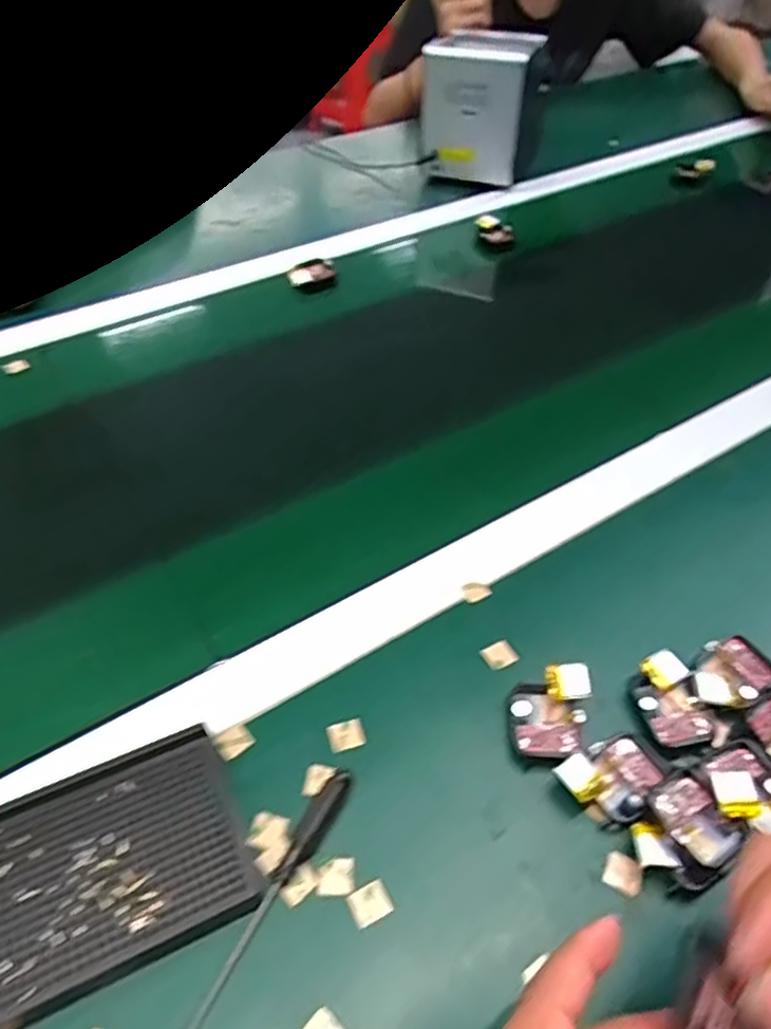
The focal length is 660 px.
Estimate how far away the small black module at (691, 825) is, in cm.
32.6
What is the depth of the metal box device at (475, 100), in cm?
84.9
